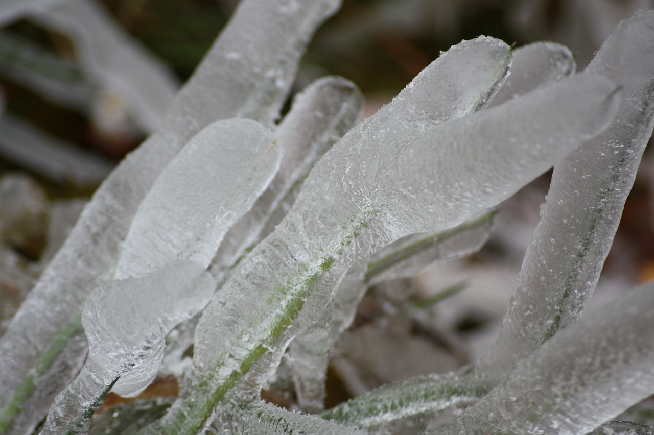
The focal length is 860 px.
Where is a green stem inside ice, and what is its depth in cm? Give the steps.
Pixel: (257, 349)
Edges: (170, 434), (373, 212)
Apparent size = √((373 - 170)² + (434 - 212)²) = 301 px
Physical size ≈ 4.2 cm
Distance = focal length · physical size / apparent size = 860 · 4.2 / 301 = 12.0 cm
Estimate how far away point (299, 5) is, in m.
0.14
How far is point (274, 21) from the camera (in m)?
0.14
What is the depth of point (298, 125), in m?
0.14
